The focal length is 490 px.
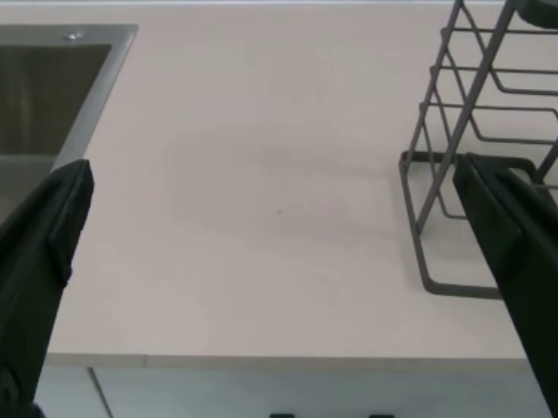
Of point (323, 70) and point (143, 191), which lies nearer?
point (143, 191)

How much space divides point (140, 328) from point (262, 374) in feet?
0.29

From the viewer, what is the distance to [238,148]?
17.92 inches

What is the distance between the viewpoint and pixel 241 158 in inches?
17.50

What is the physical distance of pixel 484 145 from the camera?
0.48 m

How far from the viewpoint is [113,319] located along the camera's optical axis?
32.0 cm

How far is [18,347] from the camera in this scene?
8.3 cm

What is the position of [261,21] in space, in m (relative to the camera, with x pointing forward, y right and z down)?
(0.659, -0.025, -0.255)

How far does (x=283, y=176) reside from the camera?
1.405 ft

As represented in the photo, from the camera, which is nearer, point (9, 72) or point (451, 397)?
point (451, 397)

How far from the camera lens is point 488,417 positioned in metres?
0.40

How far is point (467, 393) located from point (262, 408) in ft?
0.49

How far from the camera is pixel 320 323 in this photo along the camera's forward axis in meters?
0.33

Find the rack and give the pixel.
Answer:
(555, 92)

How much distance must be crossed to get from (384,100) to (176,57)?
0.816 feet

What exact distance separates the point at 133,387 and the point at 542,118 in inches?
18.26

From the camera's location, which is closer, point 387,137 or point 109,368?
point 109,368

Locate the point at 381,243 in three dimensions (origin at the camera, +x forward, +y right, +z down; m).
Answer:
(0.380, 0.077, 0.026)
